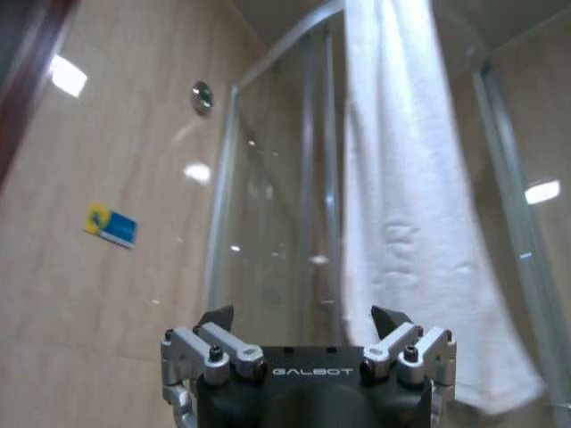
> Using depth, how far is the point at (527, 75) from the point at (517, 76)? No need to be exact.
35 millimeters.
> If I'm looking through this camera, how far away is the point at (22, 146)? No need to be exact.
660 millimeters.
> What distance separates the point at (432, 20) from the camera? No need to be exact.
732 millimeters.
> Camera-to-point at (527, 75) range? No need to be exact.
1266 millimeters.
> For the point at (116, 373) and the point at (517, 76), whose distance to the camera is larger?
The point at (517, 76).
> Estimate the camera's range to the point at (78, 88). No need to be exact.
775 millimeters.
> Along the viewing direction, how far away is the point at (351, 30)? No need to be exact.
829 millimeters.
